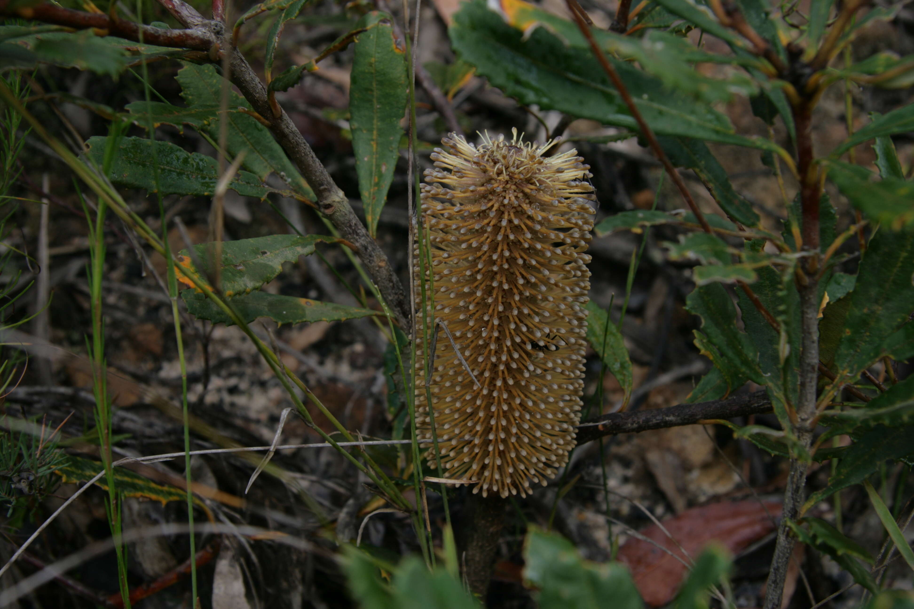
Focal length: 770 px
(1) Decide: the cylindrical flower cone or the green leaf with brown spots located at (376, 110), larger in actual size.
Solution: The cylindrical flower cone.
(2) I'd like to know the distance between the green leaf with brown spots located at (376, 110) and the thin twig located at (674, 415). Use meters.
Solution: 0.164 m.
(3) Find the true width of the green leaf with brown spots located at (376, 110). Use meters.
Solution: 0.022 m.
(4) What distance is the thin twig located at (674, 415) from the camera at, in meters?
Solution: 0.286 m.
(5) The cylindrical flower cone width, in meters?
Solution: 0.060 m.
